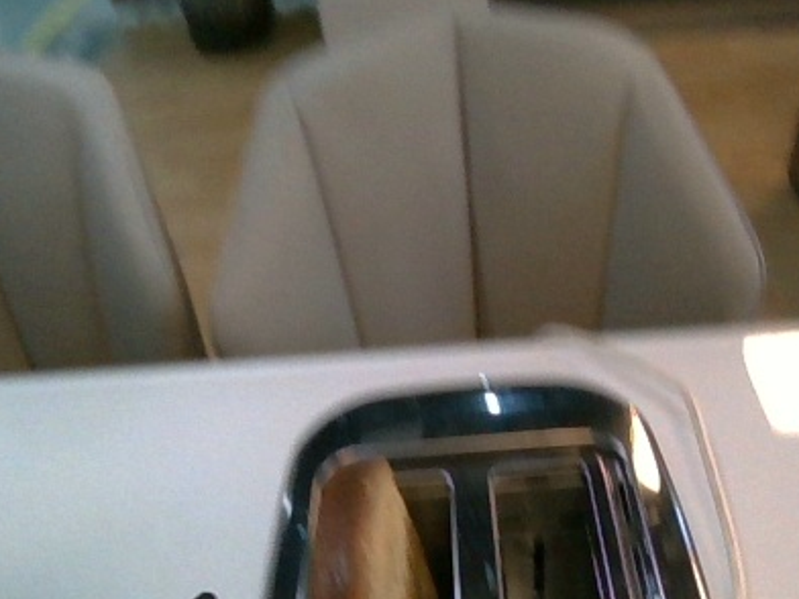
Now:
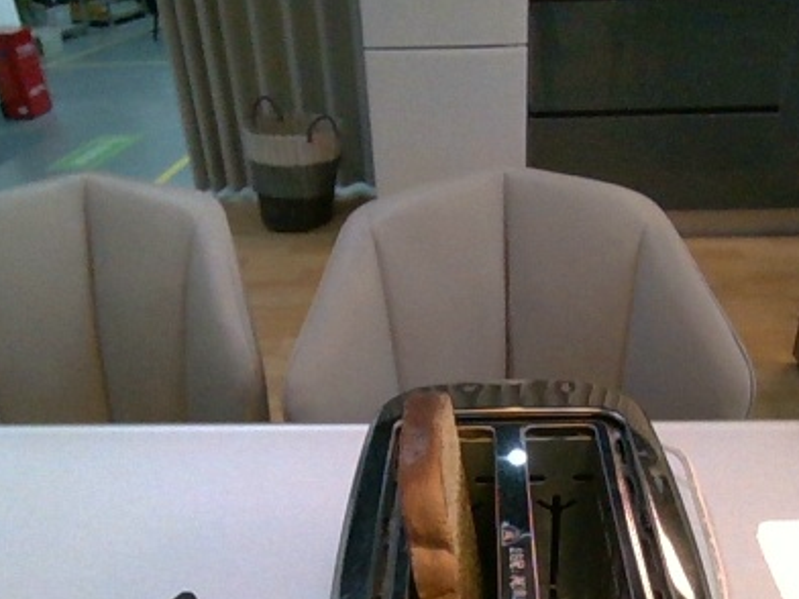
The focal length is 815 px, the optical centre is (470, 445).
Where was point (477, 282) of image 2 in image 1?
[431, 162]
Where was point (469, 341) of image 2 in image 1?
[427, 234]
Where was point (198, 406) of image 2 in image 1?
[118, 332]
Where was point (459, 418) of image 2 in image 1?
[402, 464]
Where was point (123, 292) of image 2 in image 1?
[7, 198]
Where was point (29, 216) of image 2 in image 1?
out of view
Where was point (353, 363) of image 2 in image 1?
[290, 277]
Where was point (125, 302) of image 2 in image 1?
[12, 211]
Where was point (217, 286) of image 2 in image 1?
[116, 189]
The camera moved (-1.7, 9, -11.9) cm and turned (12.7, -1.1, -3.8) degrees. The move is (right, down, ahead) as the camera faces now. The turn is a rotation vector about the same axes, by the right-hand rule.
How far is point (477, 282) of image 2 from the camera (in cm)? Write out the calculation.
Same point in image 1: (431, 162)
Lens distortion: small
With the camera's turn undone = (431, 162) rotated by (-12.7, 1.1, 3.8) degrees = (460, 352)
Disparity in y = 352 − 282 = 70 px
Pixels from centre = 352 − 445 = -93 px
Depth = (focal length × move down − pixels from centre × move ahead) / disparity = (815 × 9 − (-93) × (-11.9)) / 70 = (7335 − 1106.7) / 70 = 6228.3 / 70 = 89.0 cm
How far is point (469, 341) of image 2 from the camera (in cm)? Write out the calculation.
Same point in image 1: (427, 234)
Lens distortion: small
With the camera's turn undone = (427, 234) rotated by (-12.7, 1.1, 3.8) degrees = (452, 417)
Disparity in y = 417 − 341 = 76 px
Pixels from centre = 417 − 445 = -28 px
Depth = (focal length × move down − pixels from centre × move ahead) / disparity = (815 × 9 − (-28) × (-11.9)) / 76 = (7335 − 333.2) / 76 = 7001.8 / 76 = 92.1 cm
